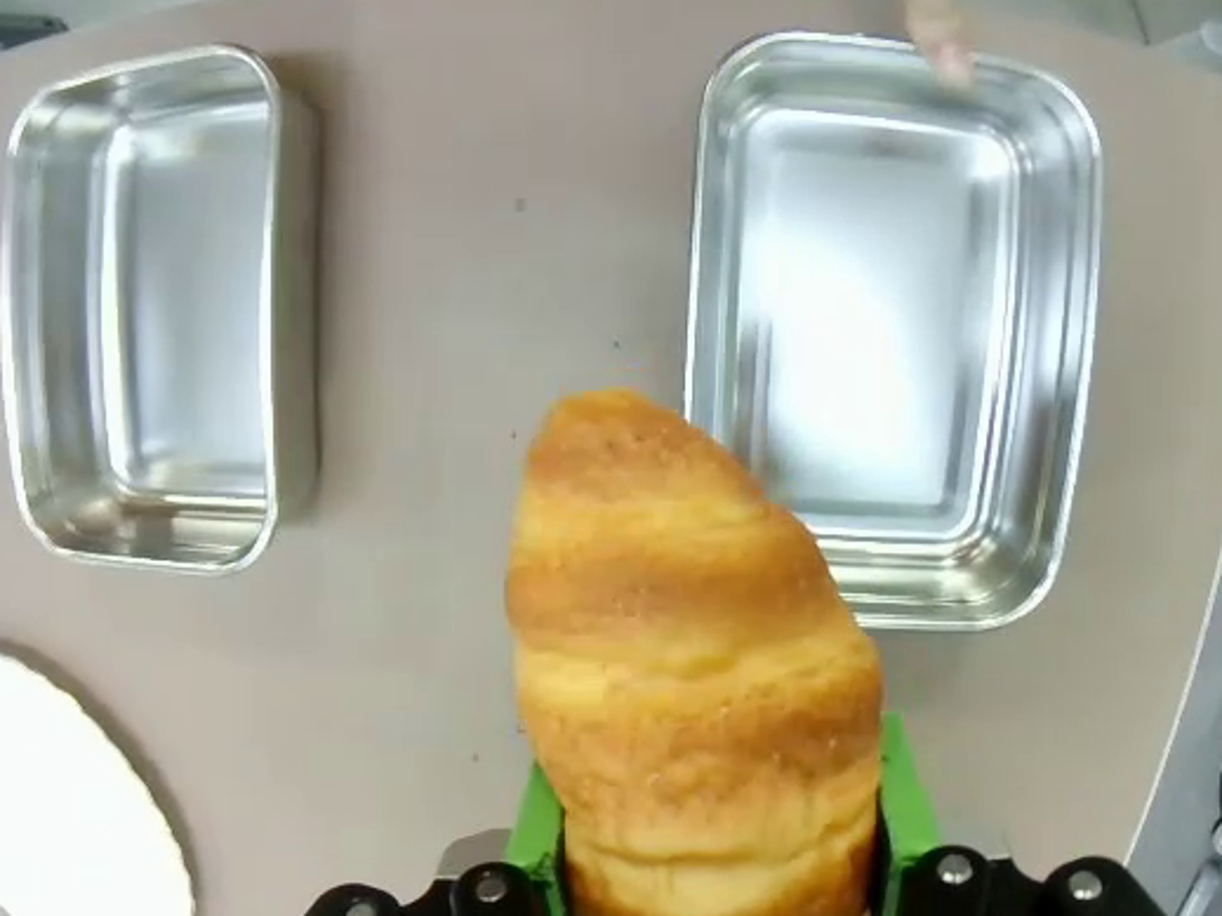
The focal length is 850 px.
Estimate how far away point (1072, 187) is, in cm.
24.1
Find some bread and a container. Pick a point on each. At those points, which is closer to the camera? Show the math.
Bread: at (695, 665), depth ≈ 11.0 cm
Container: at (895, 288), depth ≈ 29.4 cm
Depths: 11.0 < 29.4
Answer: bread
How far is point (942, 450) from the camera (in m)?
0.311
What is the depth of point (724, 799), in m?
0.109
